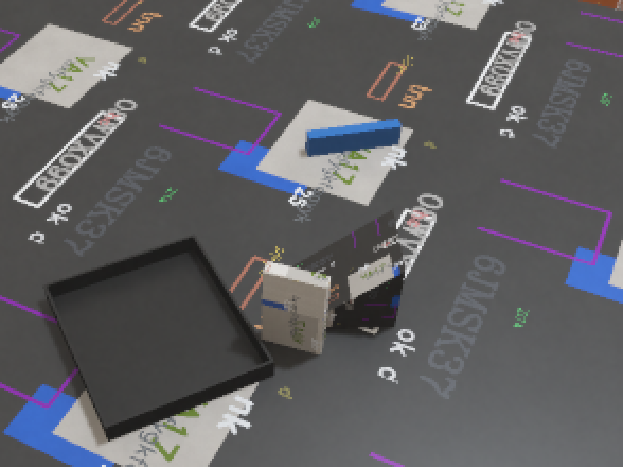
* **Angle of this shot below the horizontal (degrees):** 44
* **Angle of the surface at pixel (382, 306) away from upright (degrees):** 0
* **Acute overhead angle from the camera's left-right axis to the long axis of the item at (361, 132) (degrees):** 14
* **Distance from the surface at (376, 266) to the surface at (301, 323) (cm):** 7
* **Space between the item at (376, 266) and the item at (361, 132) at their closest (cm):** 13
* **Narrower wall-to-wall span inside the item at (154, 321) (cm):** 11
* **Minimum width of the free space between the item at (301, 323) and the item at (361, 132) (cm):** 19
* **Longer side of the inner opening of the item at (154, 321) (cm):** 13
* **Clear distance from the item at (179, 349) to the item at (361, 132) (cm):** 14
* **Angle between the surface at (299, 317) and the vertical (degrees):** 0
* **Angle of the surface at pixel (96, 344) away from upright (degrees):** 90
